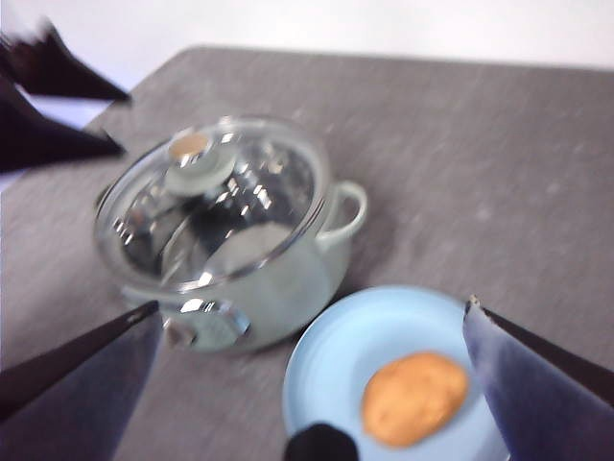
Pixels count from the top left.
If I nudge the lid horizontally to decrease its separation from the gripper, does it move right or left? Right
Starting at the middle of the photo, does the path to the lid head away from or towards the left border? Towards
